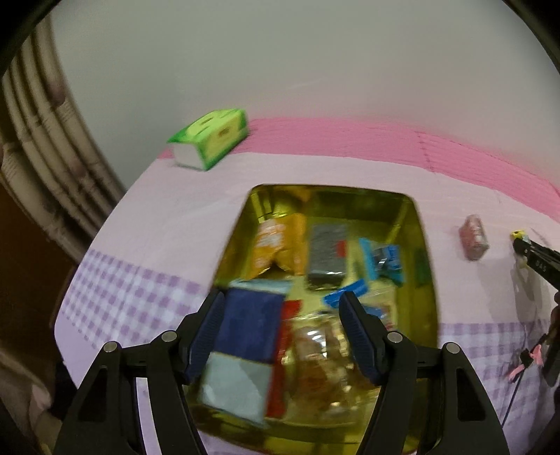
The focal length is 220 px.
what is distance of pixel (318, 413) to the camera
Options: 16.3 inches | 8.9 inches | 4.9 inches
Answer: 4.9 inches
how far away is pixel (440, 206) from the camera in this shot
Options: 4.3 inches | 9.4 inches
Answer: 9.4 inches
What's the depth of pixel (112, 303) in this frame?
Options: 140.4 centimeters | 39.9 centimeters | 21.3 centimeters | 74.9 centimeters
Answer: 21.3 centimeters
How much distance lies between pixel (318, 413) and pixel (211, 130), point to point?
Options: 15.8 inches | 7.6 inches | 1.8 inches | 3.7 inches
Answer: 15.8 inches
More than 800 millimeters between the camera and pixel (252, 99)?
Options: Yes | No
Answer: No
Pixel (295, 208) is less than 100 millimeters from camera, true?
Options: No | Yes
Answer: No
